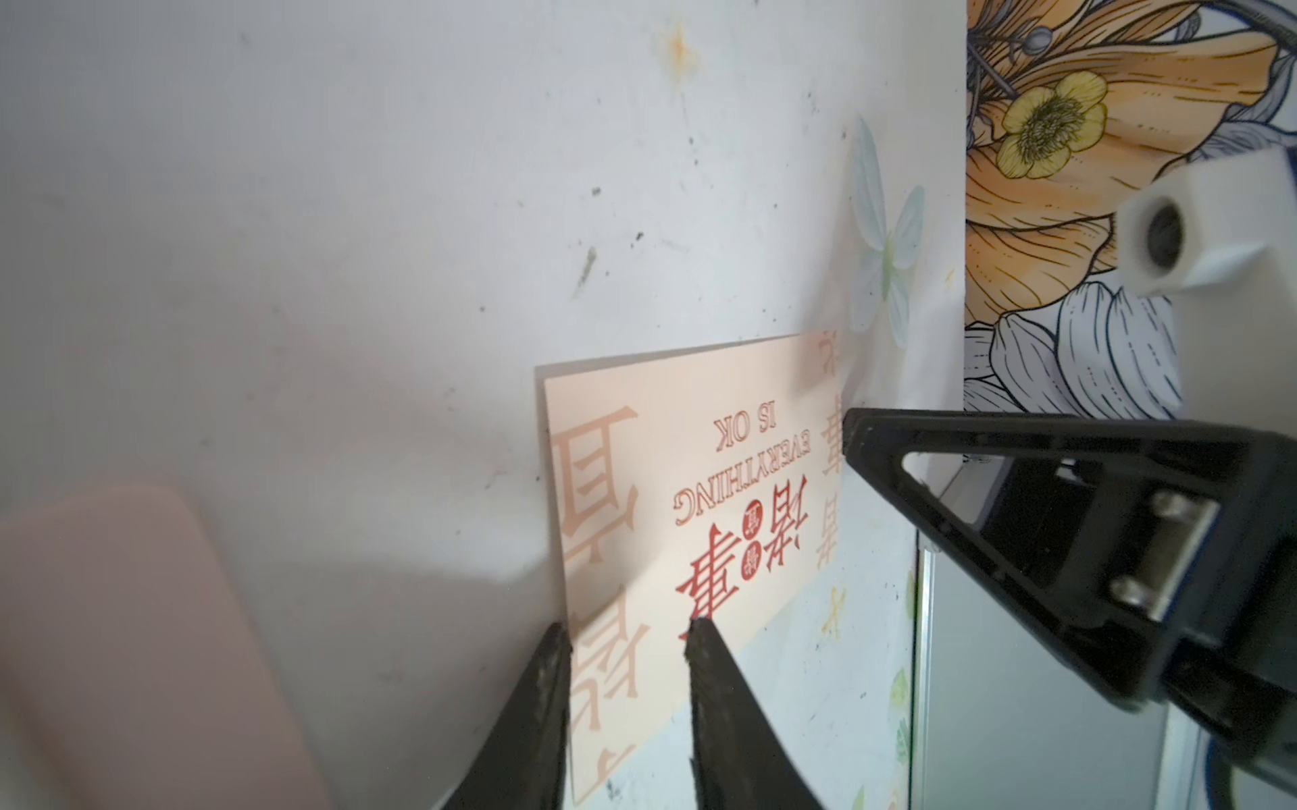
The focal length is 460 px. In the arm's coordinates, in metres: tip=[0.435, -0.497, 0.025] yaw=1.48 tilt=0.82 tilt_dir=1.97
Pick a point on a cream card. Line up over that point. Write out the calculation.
Cream card: at (696, 445)
Where the gripper would land: (594, 619)
Gap right in the image ≈ 0.037 m
Gap up in the image ≈ 0.032 m
Image right, in the arm's axes = (cos(yaw), sin(yaw)) = (cos(1.48), sin(1.48)) = (0.091, 0.996)
Image up, in the arm's axes = (-sin(yaw), cos(yaw)) = (-0.996, 0.091)
Move = gap right × image right + gap up × image up = 0.037 × (0.091, 0.996) + 0.032 × (-0.996, 0.091) = (-0.029, 0.040) m
Target = tip + move = (0.435, -0.497) + (-0.029, 0.040) = (0.406, -0.457) m
Distance to move = √((-0.029)² + 0.040²) = 0.049 m
Lined up already (within 0.02 m)? 0.049 ≥ 0.02, so no
